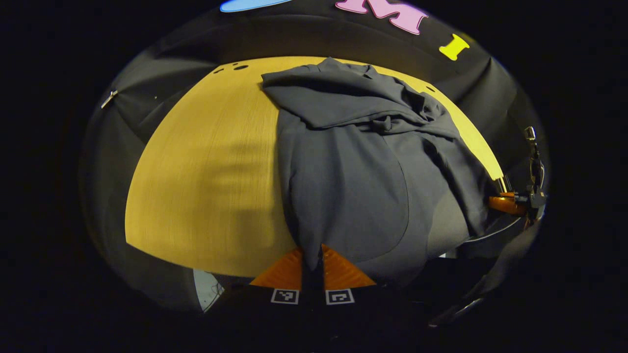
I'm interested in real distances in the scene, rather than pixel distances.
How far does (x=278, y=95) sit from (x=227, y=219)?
25.2 cm

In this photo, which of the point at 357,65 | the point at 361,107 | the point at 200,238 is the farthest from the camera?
the point at 357,65

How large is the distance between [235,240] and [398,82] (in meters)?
0.637

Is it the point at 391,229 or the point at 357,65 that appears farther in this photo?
the point at 357,65

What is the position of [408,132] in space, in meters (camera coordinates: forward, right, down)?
(0.235, 0.174, -0.098)

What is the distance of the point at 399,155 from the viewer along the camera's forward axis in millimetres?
214

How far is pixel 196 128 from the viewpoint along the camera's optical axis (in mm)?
227

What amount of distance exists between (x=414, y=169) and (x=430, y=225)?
0.325 ft

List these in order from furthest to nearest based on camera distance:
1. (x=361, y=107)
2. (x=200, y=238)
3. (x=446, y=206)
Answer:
1. (x=361, y=107)
2. (x=446, y=206)
3. (x=200, y=238)

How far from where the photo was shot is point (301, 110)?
228mm

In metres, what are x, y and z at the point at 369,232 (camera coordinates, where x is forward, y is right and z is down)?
(0.152, 0.060, 0.064)

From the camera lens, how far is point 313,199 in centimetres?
17.2

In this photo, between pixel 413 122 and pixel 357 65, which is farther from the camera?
pixel 357 65

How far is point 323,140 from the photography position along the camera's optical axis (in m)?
0.214

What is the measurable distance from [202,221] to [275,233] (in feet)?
0.324

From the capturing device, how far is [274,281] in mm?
76

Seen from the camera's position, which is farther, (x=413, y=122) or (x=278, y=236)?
(x=413, y=122)

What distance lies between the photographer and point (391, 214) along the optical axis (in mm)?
165

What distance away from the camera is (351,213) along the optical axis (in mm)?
163

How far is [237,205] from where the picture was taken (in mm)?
171

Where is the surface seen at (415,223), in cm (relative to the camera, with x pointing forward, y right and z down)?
(15.6, 12.5, 6.1)

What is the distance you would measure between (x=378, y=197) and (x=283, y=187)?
0.114 meters

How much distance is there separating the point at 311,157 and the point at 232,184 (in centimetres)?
11.0
